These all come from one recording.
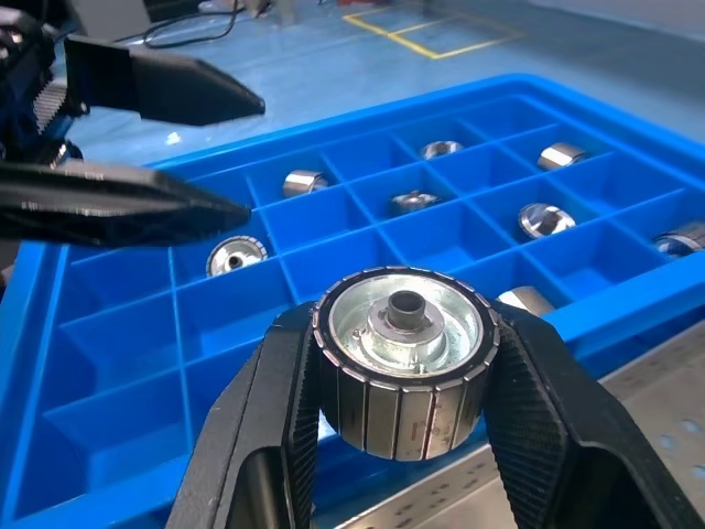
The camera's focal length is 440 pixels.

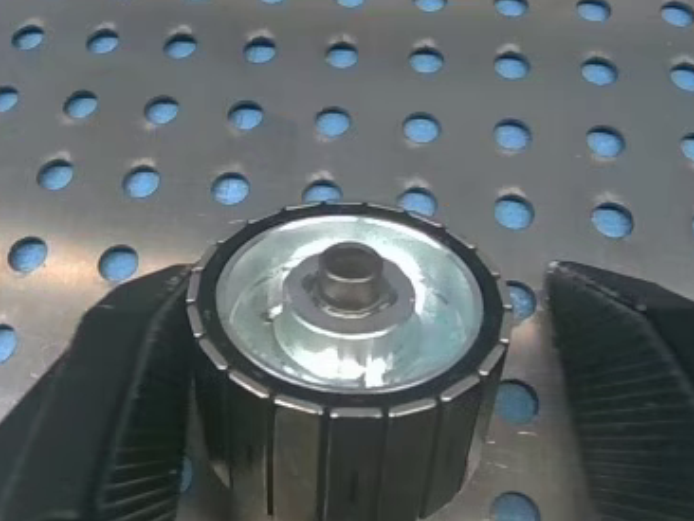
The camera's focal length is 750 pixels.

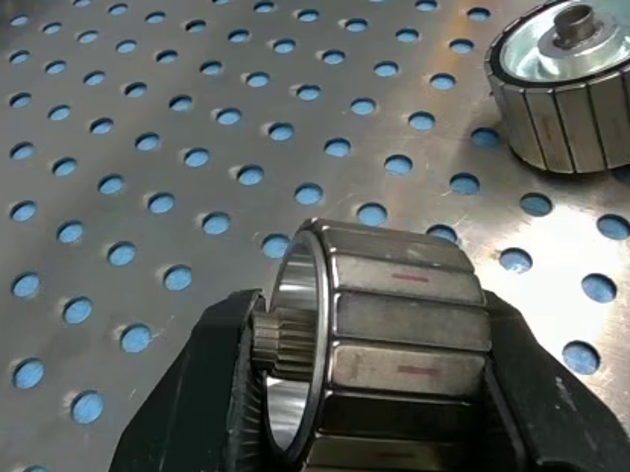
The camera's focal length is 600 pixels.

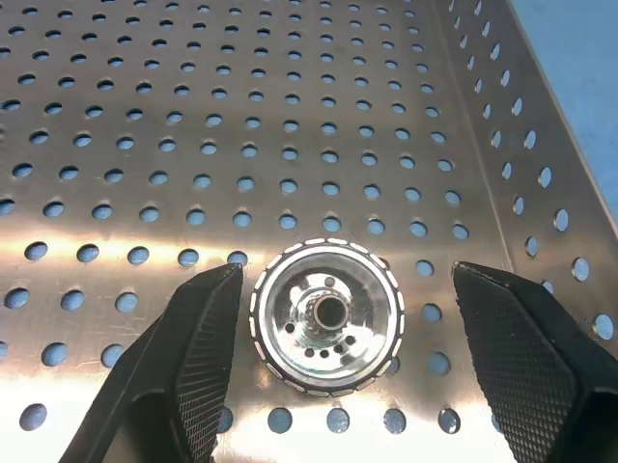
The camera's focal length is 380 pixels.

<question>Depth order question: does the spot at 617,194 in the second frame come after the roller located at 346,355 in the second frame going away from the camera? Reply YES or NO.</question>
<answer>YES.</answer>
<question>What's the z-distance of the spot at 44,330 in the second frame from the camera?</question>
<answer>The estimated depth of the spot at 44,330 in the second frame from the camera is 0.11 meters.</answer>
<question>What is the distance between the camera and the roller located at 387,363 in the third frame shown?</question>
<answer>The depth at the roller located at 387,363 in the third frame shown is 0.07 meters.</answer>
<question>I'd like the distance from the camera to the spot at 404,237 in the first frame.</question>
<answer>The distance between the lens and the spot at 404,237 in the first frame is 0.27 meters.</answer>
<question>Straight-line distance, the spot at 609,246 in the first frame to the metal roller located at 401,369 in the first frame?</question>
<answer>Taking depth into account, the spot at 609,246 in the first frame and the metal roller located at 401,369 in the first frame are 0.23 meters apart.</answer>
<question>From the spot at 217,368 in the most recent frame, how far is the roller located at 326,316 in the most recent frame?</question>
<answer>From the spot at 217,368 in the most recent frame to the roller located at 326,316 in the most recent frame it is 0.04 meters.</answer>
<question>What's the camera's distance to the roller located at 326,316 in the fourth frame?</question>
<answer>Along the camera's viewing axis, the roller located at 326,316 in the fourth frame is 0.11 meters out.</answer>
